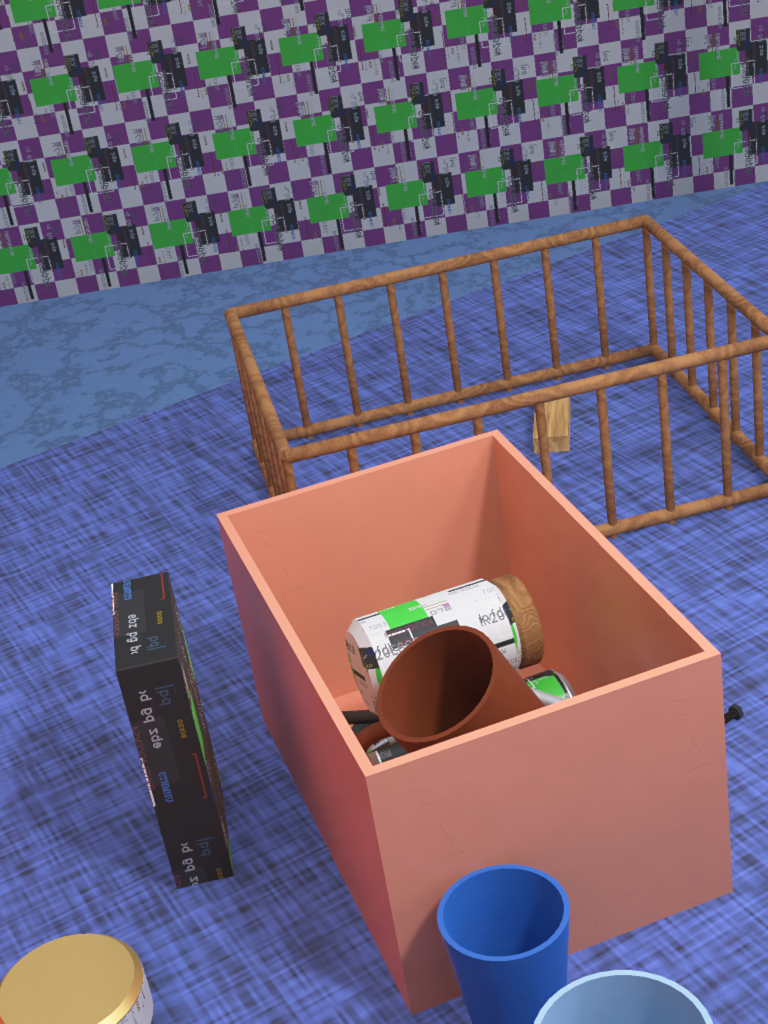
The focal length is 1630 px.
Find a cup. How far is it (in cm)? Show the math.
Position in the image: (506, 927)
Endpoints: (445, 944), (568, 944)
Apparent size = 568 - 445 = 123 px
Physical size ≈ 6.2 cm
Depth = focal length · physical size / apparent size = 1630 · 6.2 / 123 = 82.2 cm
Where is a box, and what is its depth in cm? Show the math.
Position in the image: (170, 729)
Endpoints: (131, 579), (207, 881)
Apparent size = √((207 - 131)² + (881 - 579)²) = 311 px
Physical size ≈ 19.3 cm
Depth = focal length · physical size / apparent size = 1630 · 19.3 / 311 = 101.2 cm
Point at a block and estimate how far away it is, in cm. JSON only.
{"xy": [555, 426], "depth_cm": 142.5}
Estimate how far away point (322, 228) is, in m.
3.977
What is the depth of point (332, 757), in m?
0.895
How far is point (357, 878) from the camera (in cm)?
94.0
